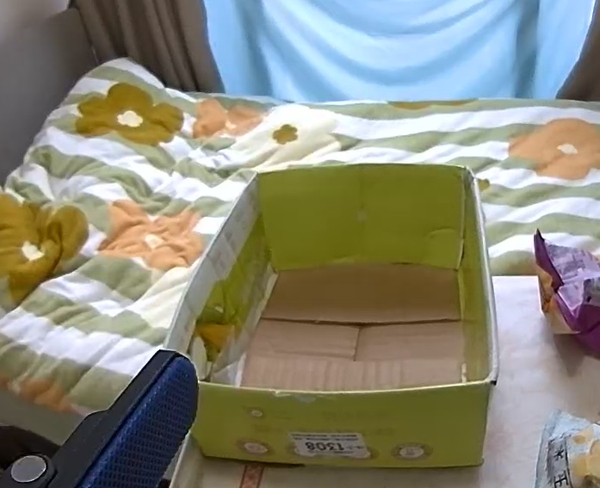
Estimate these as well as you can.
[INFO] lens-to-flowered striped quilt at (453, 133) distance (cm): 120.8
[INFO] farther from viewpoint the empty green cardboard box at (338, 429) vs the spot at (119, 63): spot at (119, 63)
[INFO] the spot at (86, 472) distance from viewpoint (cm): 8.2
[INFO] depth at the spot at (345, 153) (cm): 121.6
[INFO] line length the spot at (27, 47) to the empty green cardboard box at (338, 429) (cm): 128.5
